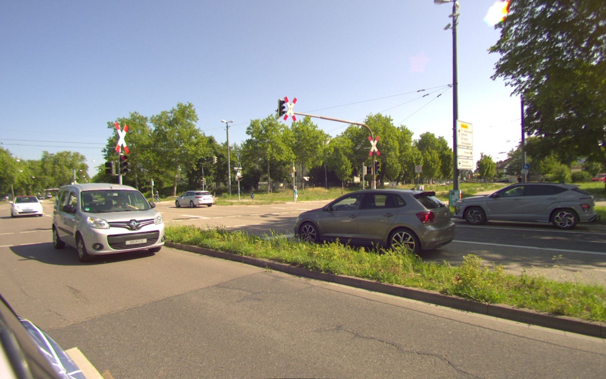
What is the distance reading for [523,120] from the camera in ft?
103

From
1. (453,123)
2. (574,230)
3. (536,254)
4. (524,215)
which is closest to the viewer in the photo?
(536,254)

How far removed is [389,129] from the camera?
6572 centimetres

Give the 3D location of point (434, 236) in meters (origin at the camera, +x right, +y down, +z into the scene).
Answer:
(2.68, 0.91, 6.19)

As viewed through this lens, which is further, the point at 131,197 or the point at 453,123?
the point at 453,123

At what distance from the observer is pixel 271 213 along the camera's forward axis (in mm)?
18499

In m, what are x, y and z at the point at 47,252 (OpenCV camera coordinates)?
(-6.44, 1.58, 8.08)

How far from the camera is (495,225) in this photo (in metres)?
11.3

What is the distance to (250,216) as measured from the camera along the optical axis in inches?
664

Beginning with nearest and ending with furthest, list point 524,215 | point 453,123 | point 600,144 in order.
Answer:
point 524,215, point 453,123, point 600,144

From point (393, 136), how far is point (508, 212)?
55.0 meters

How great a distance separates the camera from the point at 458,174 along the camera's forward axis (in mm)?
17317

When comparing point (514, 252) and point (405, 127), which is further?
point (405, 127)

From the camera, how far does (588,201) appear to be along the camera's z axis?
9.96 metres

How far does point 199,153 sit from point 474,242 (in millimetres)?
45965

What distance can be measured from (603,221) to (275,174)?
181 feet

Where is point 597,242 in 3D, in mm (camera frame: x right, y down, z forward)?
(7234, 1274, 7628)

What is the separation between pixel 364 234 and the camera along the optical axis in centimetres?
705

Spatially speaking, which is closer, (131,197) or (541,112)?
(131,197)

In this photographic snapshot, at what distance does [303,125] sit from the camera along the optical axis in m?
58.2

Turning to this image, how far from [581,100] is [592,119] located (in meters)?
1.82

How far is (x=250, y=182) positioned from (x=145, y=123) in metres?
20.8

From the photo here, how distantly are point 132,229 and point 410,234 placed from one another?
675cm
